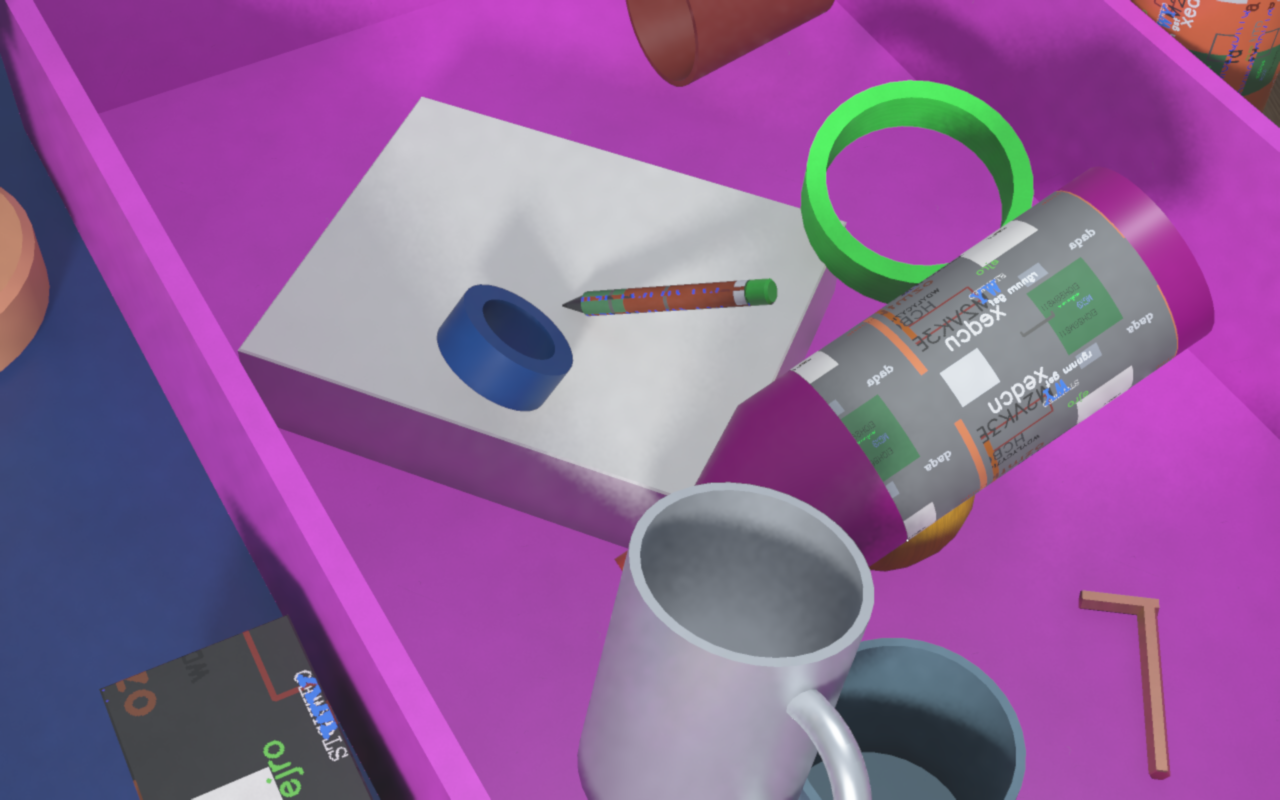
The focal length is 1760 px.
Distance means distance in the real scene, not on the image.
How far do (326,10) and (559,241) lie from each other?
0.217 meters

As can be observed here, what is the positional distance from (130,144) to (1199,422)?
1.618ft

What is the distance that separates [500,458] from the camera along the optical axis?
0.668 m

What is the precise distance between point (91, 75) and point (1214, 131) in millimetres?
496

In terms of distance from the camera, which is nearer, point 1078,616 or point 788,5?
point 1078,616

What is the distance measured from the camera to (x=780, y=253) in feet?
2.376

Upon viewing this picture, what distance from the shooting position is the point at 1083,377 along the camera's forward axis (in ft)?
1.861

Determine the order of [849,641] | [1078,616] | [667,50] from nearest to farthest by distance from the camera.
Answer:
[849,641] < [1078,616] < [667,50]

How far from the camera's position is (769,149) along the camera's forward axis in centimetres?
82.9

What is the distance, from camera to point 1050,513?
69.9 centimetres

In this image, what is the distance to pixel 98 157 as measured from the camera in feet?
2.106

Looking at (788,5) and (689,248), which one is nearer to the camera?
(689,248)

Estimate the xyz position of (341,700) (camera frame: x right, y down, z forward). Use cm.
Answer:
(-10.3, 10.3, 60.6)

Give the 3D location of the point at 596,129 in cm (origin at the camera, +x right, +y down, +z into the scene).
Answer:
(-2.1, -12.8, 83.3)

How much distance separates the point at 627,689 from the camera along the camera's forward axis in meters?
0.479

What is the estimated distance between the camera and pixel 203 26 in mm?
825

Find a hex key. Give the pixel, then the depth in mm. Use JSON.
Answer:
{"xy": [1148, 669], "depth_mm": 647}

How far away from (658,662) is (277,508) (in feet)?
0.536

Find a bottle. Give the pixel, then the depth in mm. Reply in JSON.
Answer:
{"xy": [974, 365], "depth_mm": 559}
